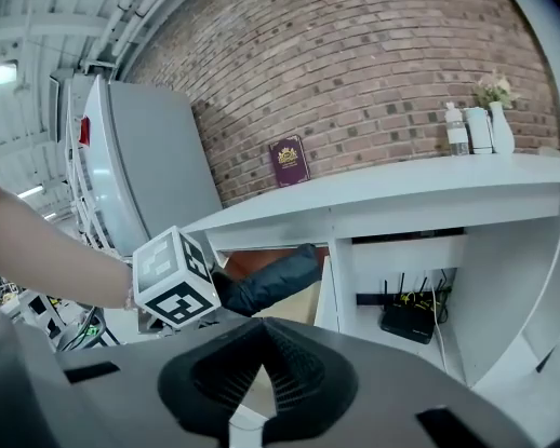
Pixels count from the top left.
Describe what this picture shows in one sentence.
A gripper-mounted camera looks toward a white counter against a wall, with an arm and a marker-covered cube at the left, a dark object by an open compartment, and a black device with antennas on a lower shelf.

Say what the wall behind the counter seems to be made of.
The wall seems to be made of brick.

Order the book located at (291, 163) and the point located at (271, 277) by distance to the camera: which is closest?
the point located at (271, 277)

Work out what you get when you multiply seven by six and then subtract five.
Thirty-seven.

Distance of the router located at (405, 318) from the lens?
64.9 centimeters

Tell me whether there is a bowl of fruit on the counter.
No, there is no bowl of fruit on the counter.

